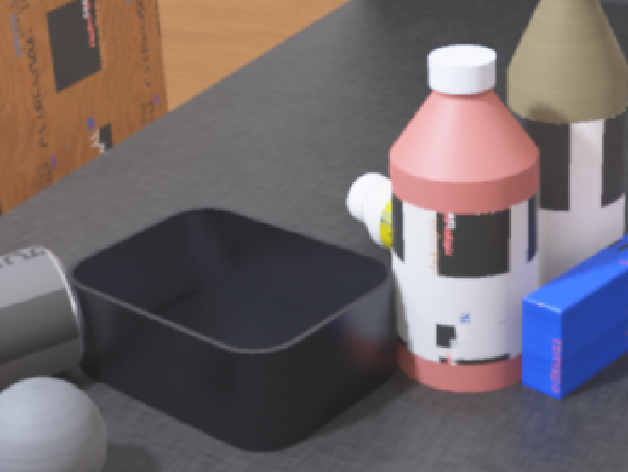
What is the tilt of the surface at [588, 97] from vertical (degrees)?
0
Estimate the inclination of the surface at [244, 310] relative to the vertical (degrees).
90
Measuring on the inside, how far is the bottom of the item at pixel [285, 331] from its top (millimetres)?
50
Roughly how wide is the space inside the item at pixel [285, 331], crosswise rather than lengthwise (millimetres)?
107
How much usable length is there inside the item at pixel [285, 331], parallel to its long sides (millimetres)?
142
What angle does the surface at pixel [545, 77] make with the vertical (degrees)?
23
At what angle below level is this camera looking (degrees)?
26
